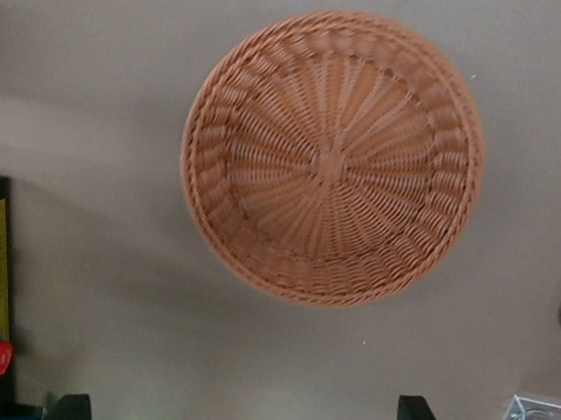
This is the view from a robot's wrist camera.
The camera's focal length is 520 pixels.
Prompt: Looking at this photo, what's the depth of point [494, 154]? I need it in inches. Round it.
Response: roughly 22 in

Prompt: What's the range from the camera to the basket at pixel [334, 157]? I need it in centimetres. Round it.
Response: roughly 55 cm

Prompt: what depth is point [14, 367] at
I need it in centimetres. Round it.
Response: roughly 69 cm

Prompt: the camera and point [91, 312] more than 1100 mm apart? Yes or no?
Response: no

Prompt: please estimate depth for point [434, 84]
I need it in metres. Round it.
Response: roughly 0.49 m

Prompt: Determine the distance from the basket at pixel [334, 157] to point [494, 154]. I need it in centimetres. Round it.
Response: roughly 17 cm

